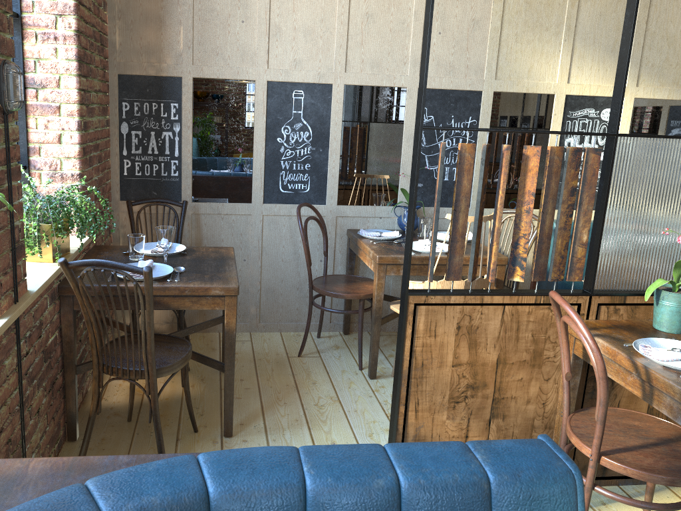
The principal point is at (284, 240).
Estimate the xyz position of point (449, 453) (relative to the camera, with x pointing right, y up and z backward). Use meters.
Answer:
(0.32, -0.41, -1.13)

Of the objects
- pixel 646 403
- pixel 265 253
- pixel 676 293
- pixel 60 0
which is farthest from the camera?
pixel 265 253

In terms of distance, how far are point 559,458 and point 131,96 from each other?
3.11 m

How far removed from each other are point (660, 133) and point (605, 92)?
0.52 meters

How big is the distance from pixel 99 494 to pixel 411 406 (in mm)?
1509

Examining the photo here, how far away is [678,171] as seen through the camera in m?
2.19

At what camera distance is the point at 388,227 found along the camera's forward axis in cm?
392

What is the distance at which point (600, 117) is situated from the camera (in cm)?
393

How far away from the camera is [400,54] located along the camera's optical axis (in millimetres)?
3687

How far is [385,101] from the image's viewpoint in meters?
3.74

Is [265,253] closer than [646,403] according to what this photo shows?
No

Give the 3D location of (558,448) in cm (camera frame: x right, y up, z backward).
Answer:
(54, -41, -116)

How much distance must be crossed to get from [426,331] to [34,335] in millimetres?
1431

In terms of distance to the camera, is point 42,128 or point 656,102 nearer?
point 42,128

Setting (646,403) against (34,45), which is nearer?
(646,403)

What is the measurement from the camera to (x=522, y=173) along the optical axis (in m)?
2.11

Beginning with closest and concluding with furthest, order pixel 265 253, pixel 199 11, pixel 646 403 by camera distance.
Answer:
pixel 646 403, pixel 199 11, pixel 265 253

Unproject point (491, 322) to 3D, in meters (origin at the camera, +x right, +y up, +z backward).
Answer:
(0.78, -0.31, -2.20)

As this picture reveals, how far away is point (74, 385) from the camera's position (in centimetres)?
252

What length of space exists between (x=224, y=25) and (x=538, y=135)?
217 centimetres

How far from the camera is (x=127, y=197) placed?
3680 millimetres

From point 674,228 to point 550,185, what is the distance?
56 centimetres

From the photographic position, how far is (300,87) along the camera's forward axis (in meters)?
3.66
